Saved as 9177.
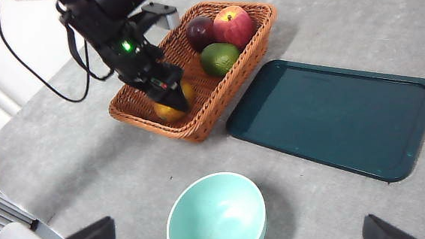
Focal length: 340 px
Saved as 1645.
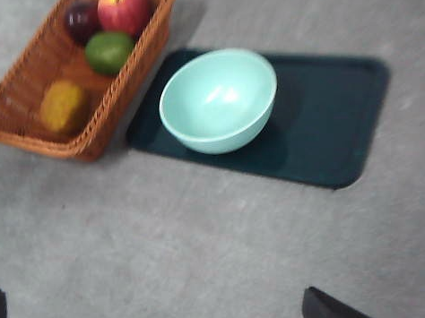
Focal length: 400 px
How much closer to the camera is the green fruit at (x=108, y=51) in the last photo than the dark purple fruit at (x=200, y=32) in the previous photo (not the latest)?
8.5 cm.

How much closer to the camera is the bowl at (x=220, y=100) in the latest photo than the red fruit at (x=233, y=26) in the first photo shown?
9.5 cm.

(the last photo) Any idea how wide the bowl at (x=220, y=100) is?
12.2 cm.

